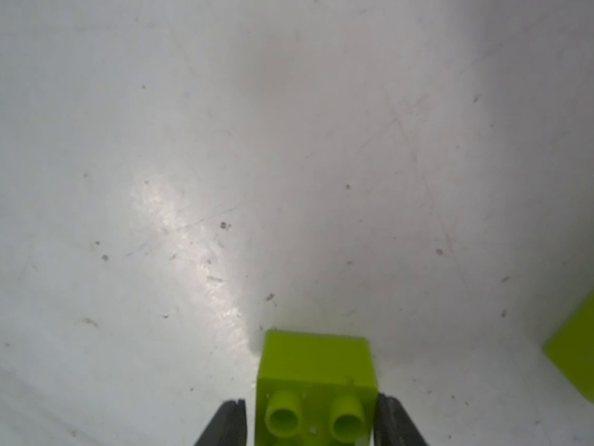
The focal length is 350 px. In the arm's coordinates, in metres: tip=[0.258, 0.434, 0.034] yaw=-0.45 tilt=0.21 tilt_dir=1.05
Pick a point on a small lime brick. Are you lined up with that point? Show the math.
Small lime brick: at (316, 385)
Spot straight below the gripper: (310, 419)
Error right in the picture ≈ 0.002 m
Error up in the picture ≈ 0.013 m
Picture right, in the arm's axes = (cos(yaw), sin(yaw)) = (cos(-0.45), sin(-0.45)) = (0.900, -0.435)
Picture up, in the arm's axes = (-sin(yaw), cos(yaw)) = (0.435, 0.900)
Move = error right × picture right + error up × picture up = 0.002 × (0.900, -0.435) + 0.013 × (0.435, 0.900) = (0.007, 0.011) m
Goal = tip + move = (0.258, 0.434) + (0.007, 0.011) = (0.265, 0.445) m
Length of the move = √(0.007² + 0.011²) = 0.013 m
Lined up (within 0.02 m)? 0.013 < 0.02, so yes
